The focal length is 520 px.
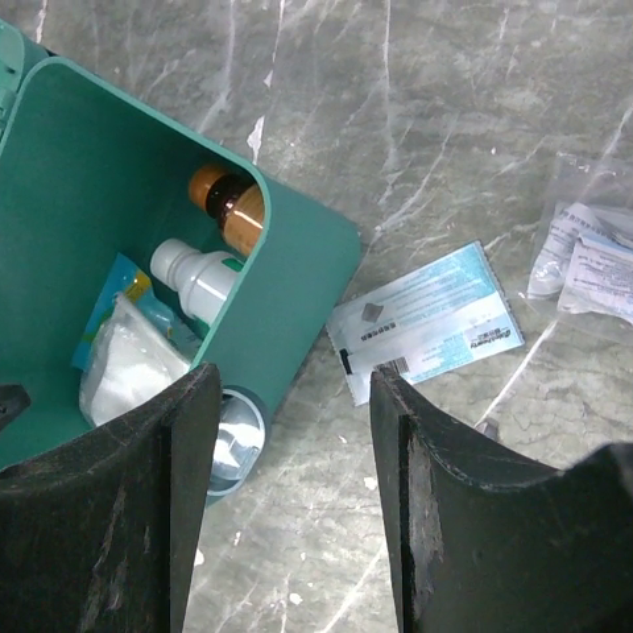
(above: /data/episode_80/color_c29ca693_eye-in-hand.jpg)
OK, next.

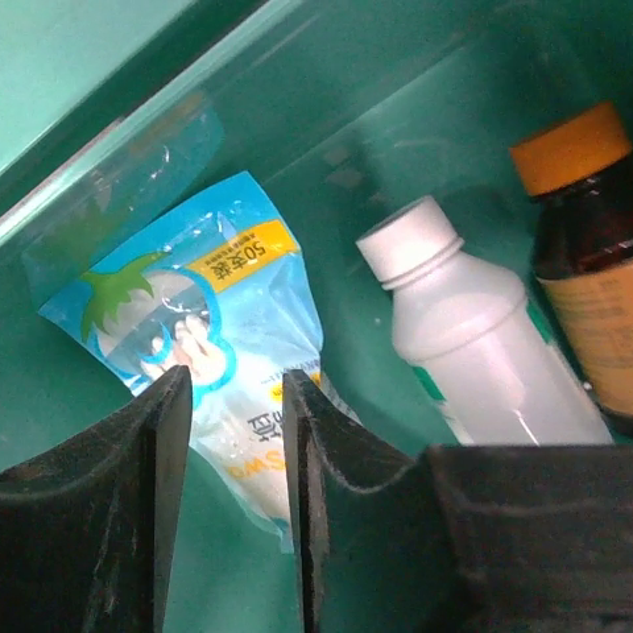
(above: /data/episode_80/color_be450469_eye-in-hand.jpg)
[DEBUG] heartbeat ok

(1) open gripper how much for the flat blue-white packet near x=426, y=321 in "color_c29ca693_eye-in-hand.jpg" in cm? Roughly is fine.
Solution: 6
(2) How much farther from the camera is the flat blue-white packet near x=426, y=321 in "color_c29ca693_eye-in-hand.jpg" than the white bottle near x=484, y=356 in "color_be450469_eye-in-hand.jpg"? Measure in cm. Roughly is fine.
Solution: 13
